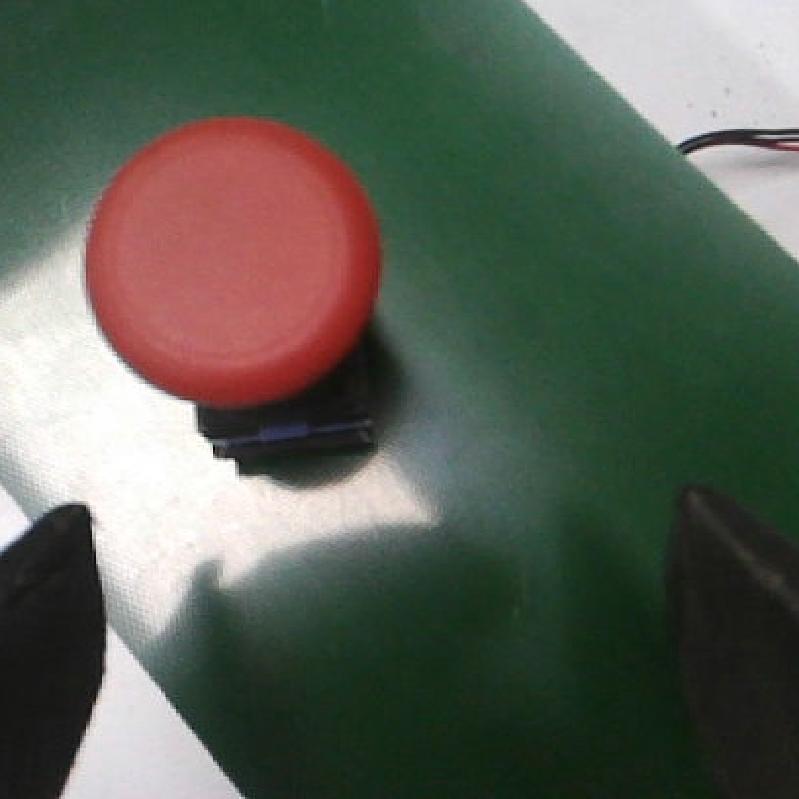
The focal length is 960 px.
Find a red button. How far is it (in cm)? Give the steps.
Position in the image: (234, 239)
Edges: (87, 262), (378, 262)
Size in pixels = 378 - 87 = 291 px
True size ≈ 3.7 cm
Depth = focal length × true size / size in pixels = 960 × 3.7 / 291 = 12.2 cm
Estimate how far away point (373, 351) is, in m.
0.196
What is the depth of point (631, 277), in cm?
19.8
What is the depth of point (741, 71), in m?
0.283
